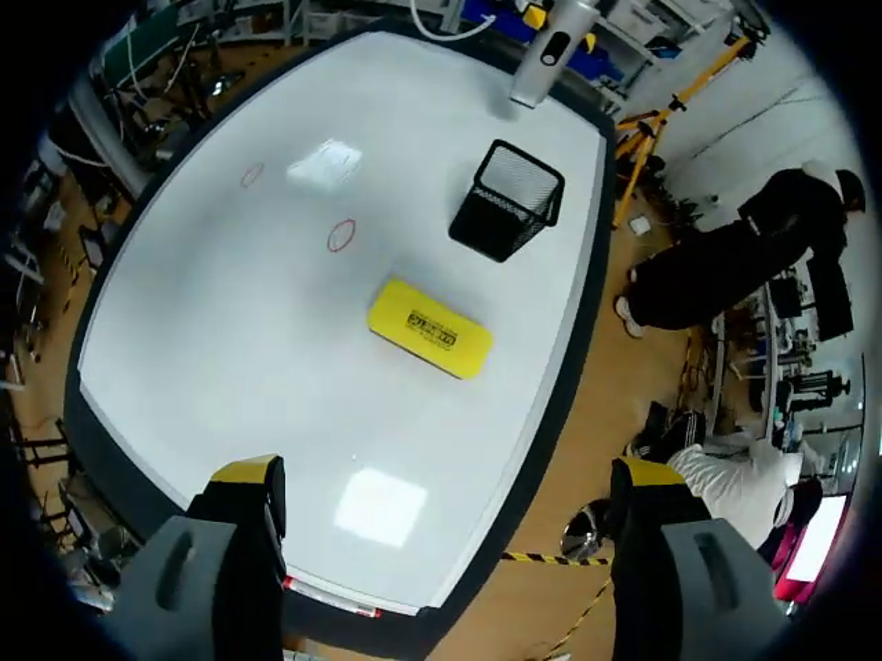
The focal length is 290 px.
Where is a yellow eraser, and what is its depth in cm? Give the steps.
Pixel: (415, 322)
Edge pixels: (377, 300), (485, 361)
Span in the image = √((485 - 377)² + (361 - 300)²) = 124 px
Real span ≈ 11.0 cm
Distance from the camera = focal length · real span / span in the image = 290 · 11.0 / 124 = 25.7 cm
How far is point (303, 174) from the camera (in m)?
0.27
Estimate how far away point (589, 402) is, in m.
1.25
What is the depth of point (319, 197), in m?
0.27
